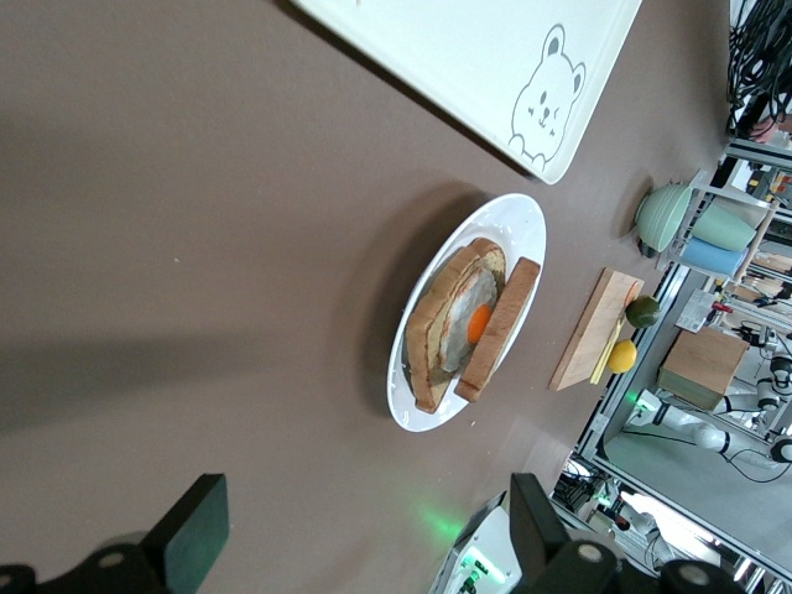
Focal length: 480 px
Vertical direction of the egg slice at 470,324 from the plate at 510,223 in the frame: down
Along the image's vertical axis, the plate at 510,223 is displaced from the top slice at 506,329 in this direction: up.
Keeping the gripper fixed, to line up with it the egg slice at 470,324 would have to be pushed in this view to the left.
Relative to the gripper, the top slice at 506,329 is on the right.
From the jaws, the plate at 510,223 is off to the right as seen in the photo.
